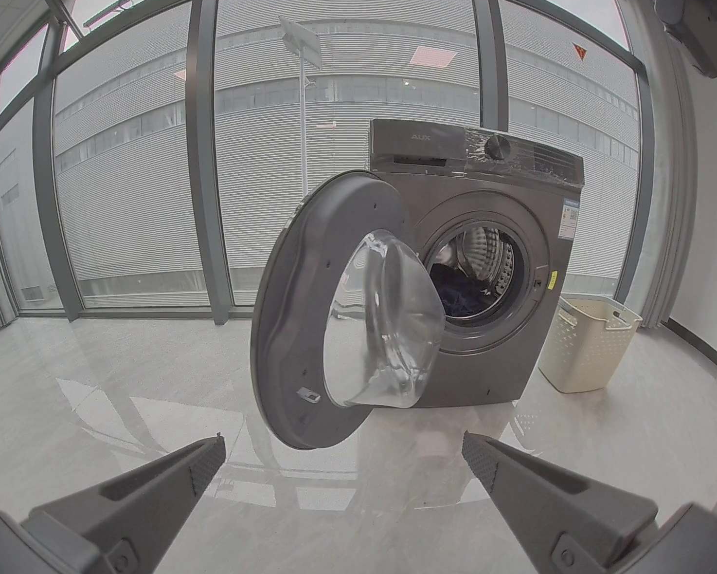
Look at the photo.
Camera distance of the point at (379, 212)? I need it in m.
0.355 m.
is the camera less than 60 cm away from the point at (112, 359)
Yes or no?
No.
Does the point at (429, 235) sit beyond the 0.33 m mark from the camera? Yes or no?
Yes.
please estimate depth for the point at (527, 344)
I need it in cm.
70.5 cm.
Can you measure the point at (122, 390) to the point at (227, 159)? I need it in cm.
122.4 cm.
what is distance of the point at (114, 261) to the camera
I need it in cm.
127.4 cm.
